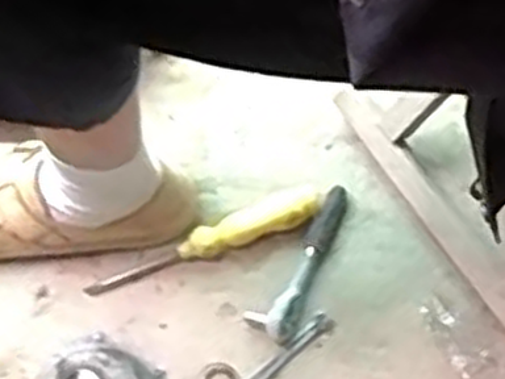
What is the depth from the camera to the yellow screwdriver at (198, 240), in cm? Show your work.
Edge pixels: (83, 289), (325, 200)
True span across the line of sight ≈ 22.3 cm
Span in the image = √((325 − 83)² + (289 − 200)²) = 258 px
Focal length ≈ 960 px
Distance = focal length × true span / span in the image = 960 × 22.3 / 258 = 83.0 cm
